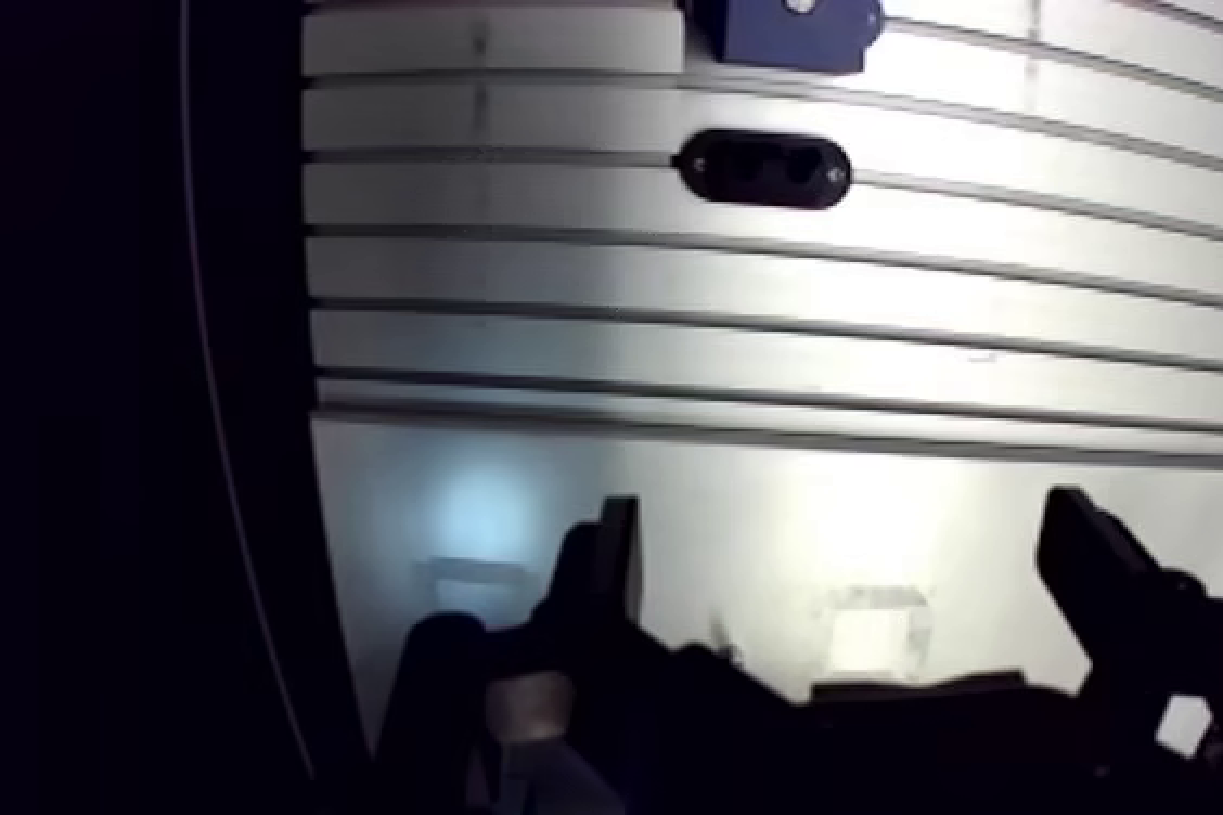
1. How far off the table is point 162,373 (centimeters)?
Around 6.1 centimetres
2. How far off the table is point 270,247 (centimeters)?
Around 0.0 centimetres
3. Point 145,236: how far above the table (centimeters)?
Around 5.5 centimetres
